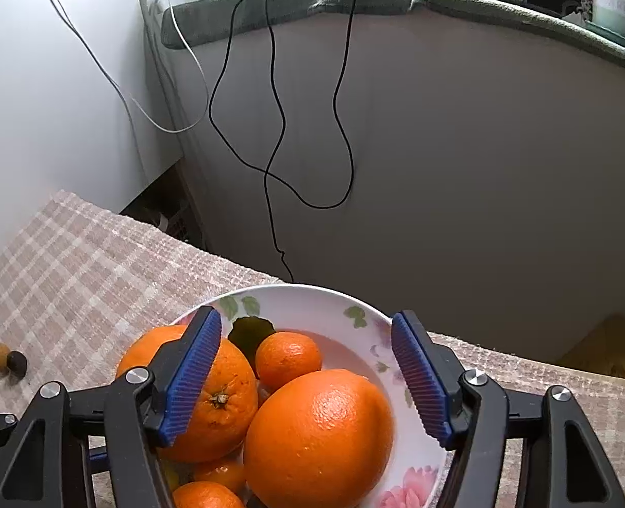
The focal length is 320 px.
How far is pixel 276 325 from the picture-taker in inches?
7.69

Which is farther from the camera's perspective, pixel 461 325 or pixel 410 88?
pixel 461 325

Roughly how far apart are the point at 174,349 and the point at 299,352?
0.085 metres

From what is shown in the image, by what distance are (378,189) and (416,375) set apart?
0.422 meters

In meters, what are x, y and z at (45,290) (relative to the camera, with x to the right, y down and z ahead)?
(-0.279, 0.045, 0.245)

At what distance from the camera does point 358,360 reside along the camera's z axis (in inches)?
6.99

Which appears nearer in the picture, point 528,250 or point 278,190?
point 528,250

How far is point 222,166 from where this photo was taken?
23.25 inches

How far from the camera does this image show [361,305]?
185 millimetres

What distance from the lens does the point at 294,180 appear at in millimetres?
530

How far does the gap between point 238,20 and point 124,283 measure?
0.370 m

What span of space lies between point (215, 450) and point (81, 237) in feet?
0.973

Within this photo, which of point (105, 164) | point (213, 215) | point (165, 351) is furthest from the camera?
point (213, 215)

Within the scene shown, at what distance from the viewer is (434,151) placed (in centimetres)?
39.3

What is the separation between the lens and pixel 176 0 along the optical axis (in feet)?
1.317

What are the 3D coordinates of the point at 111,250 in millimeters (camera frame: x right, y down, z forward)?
(-204, -1, 277)

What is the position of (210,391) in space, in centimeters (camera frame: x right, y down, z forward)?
(-4.5, 6.3, 12.8)

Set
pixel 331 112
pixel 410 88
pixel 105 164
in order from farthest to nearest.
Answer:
1. pixel 105 164
2. pixel 331 112
3. pixel 410 88

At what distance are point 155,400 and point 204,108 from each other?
54.6 centimetres

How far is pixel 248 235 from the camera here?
28.36 inches

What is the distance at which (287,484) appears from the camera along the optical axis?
100mm

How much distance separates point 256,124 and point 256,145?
0.041m

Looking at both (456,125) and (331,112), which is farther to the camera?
(331,112)
